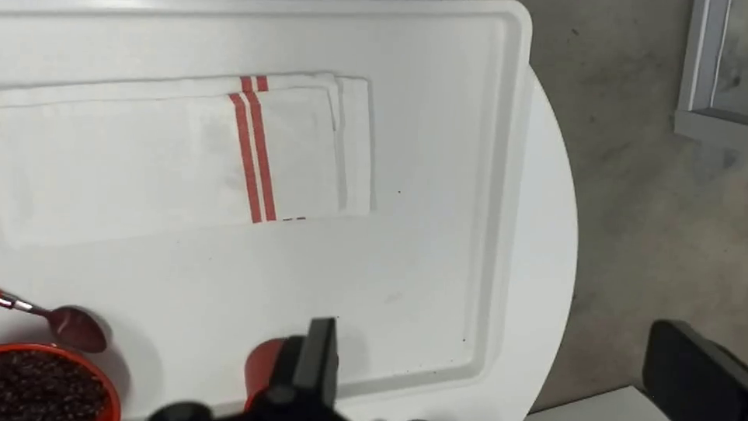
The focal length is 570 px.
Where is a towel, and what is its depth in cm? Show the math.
Location: (120, 160)
Endpoints: (164, 80), (173, 230)
Span in pixels = sqrt((173 - 164)^2 + (230 - 80)^2) = 150 px
Real span ≈ 13.8 cm
Depth = focal length * real span / span in pixels = 570 * 13.8 / 150 = 52.4 cm
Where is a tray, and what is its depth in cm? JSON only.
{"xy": [199, 292], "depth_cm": 58.7}
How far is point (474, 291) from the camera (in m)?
0.689
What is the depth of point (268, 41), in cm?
51.3
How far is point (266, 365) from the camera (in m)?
0.606
